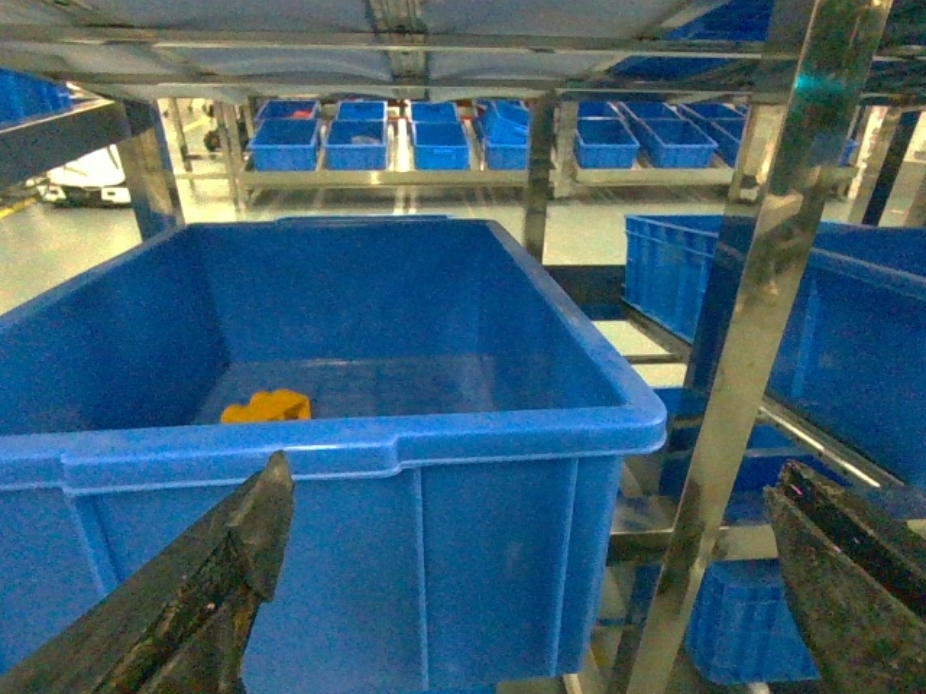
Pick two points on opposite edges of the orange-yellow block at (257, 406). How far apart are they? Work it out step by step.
Physical size ≈ 7.6 cm
Opposite edges: (225, 409), (310, 402)
Size in the image = sqrt((310 - 225)^2 + (409 - 402)^2) = 85 px
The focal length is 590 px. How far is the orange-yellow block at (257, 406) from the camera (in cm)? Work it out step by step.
Depth = focal length * physical size / size in the image = 590 * 7.6 / 85 = 52.8 cm
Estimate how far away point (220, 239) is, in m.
0.641
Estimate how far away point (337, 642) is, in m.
0.274
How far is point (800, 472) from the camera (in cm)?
9.1
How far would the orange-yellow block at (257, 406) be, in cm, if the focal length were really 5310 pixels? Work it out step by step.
Depth = focal length * physical size / size in the image = 5310 * 7.6 / 85 = 474.8 cm
